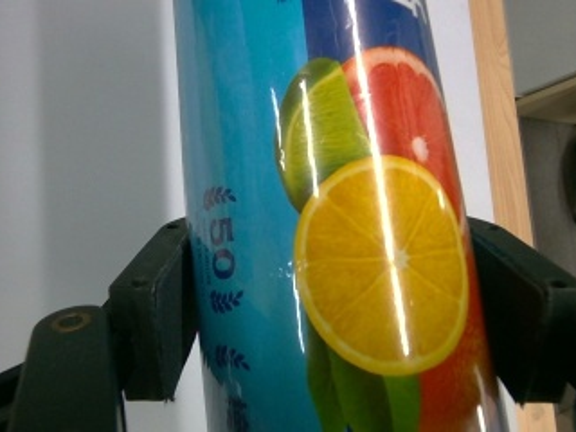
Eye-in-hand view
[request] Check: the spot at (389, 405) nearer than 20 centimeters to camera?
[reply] yep
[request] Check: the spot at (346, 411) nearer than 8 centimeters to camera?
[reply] yep
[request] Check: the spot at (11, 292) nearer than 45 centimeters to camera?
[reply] yep
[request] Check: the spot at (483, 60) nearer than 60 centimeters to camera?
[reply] yep
